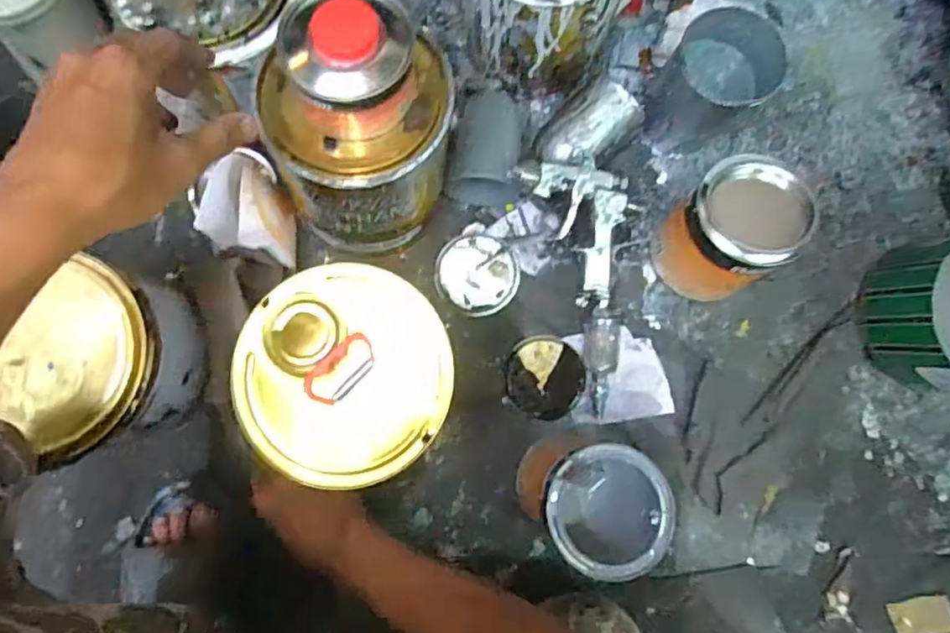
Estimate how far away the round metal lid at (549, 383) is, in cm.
66.1
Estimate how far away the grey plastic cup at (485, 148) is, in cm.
68.1
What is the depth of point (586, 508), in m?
0.530
